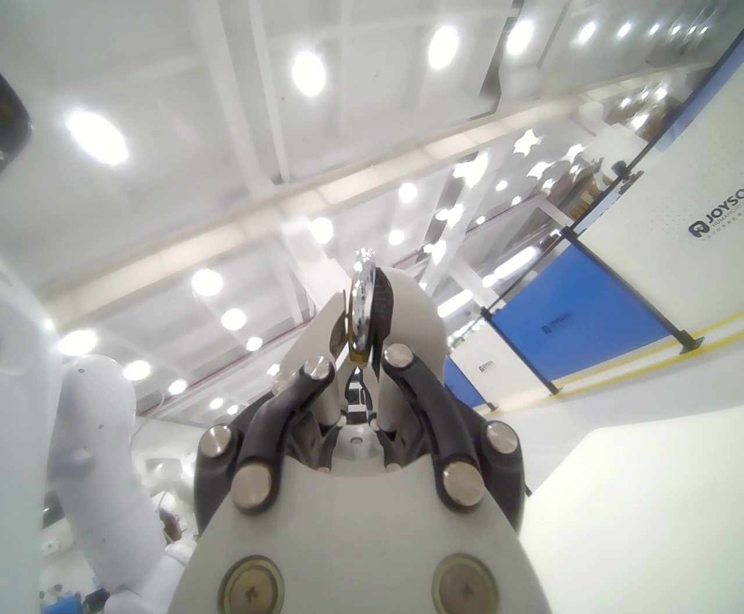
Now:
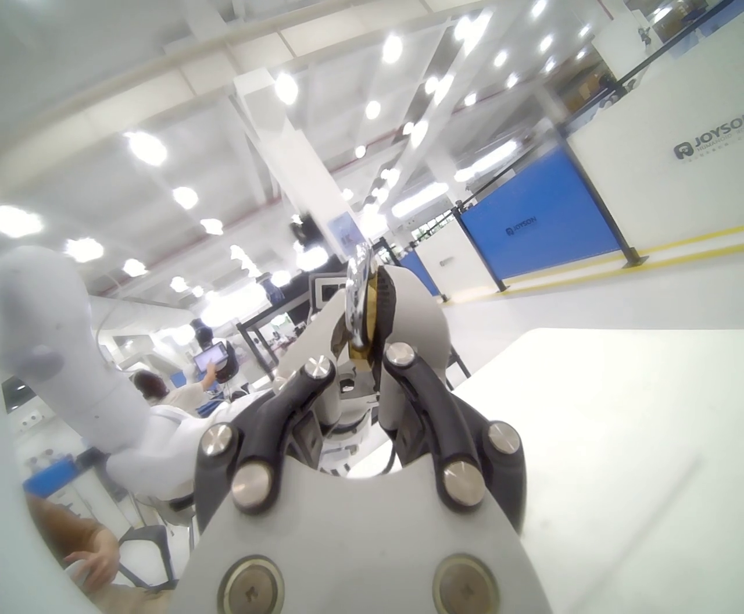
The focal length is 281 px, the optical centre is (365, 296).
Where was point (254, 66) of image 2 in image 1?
[296, 214]
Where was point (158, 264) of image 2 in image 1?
[200, 384]
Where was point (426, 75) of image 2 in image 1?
[438, 207]
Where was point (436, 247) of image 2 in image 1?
[472, 352]
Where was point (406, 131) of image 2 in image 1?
[426, 250]
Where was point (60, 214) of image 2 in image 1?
[121, 338]
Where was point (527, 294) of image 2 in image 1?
[583, 395]
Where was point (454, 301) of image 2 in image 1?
[502, 409]
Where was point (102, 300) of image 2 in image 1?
[142, 419]
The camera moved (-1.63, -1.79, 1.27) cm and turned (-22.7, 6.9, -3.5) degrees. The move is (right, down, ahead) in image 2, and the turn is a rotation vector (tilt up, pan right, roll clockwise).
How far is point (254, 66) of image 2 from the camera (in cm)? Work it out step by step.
In image 1: (296, 214)
Lens distortion: too large to triangulate
Estimated depth: about 229.9 cm
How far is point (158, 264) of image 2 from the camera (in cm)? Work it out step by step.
In image 1: (200, 384)
Lens distortion: small
Without the rotation = (200, 384) rotated by (22.7, -6.9, 3.5) degrees = (156, 261)
Shift in y = 261 - 264 = -3 px, too small to triangulate
Estimated depth: about 447.3 cm
